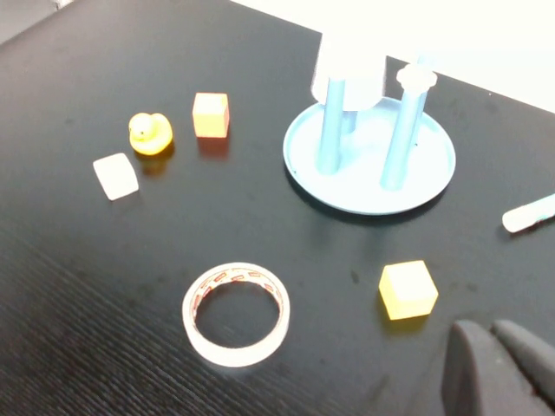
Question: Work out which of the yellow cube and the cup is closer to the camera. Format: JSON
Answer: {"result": "yellow cube"}

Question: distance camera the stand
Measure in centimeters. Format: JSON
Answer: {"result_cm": 57.3}

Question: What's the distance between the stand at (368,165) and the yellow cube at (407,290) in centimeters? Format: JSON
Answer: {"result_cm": 18.0}

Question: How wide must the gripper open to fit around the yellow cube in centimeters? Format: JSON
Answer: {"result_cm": 4.9}

